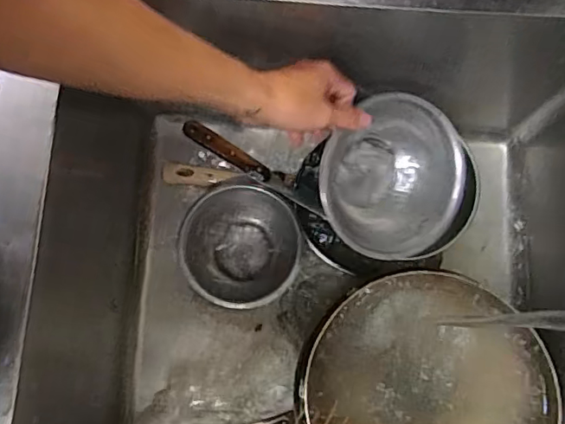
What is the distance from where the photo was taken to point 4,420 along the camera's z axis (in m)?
0.400

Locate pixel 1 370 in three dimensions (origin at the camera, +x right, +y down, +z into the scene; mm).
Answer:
(-209, 118, 406)

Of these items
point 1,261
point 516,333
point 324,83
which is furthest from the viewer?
point 516,333

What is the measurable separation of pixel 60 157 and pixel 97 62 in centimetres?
36.8

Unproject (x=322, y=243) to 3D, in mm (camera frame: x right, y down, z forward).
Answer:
(51, 40, 698)

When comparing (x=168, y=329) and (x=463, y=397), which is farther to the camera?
(x=168, y=329)

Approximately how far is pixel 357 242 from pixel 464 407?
9.39 inches

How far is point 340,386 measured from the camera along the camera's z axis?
628 mm

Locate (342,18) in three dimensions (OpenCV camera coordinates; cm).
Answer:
(5.4, -17.5, 49.4)

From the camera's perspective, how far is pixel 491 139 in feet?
2.447

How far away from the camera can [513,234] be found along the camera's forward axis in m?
0.719

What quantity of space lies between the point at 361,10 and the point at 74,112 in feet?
1.376

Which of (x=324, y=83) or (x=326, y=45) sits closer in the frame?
(x=324, y=83)

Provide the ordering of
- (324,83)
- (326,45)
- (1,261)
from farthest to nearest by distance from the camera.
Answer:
(326,45), (324,83), (1,261)

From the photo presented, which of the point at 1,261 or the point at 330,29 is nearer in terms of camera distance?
the point at 1,261

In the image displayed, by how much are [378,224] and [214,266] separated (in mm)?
219

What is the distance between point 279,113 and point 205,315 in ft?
1.050

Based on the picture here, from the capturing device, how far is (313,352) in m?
0.637

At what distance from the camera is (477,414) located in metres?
0.631

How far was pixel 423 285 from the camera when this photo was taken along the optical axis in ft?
2.109

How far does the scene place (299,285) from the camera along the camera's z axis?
69.2 centimetres

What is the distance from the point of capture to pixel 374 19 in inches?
19.41

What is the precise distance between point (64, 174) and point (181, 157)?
151 mm
